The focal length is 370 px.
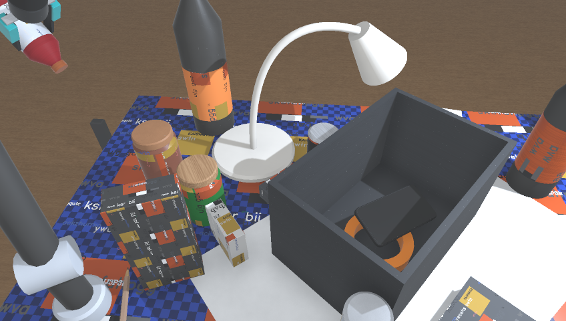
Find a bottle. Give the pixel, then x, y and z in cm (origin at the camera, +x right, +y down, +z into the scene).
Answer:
(37, 42), at (-49.4, -23.7, 74.6)

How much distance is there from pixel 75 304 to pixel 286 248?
29.1cm

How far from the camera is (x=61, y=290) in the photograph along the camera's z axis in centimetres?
46.2

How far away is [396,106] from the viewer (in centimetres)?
63.5

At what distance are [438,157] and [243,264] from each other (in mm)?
369

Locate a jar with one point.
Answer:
[156,148]

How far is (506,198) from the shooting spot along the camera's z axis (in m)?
0.67

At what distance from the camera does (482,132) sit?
0.55 metres

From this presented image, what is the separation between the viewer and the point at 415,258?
1.298ft

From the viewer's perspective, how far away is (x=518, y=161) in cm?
66.2

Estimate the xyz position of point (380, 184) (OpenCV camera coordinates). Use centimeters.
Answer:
(18.2, 4.6, 69.3)

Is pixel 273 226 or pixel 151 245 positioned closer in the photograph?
pixel 151 245

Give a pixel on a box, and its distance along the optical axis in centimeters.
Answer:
(153, 230), 46.7 centimeters

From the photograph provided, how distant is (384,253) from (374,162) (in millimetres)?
187

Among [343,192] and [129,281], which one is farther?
[343,192]

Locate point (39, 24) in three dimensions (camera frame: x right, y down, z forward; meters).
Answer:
(-0.499, -0.278, 0.757)

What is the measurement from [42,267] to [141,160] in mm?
227

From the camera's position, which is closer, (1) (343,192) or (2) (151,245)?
(2) (151,245)

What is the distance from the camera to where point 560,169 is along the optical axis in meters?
0.62

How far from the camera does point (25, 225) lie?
1.317 ft
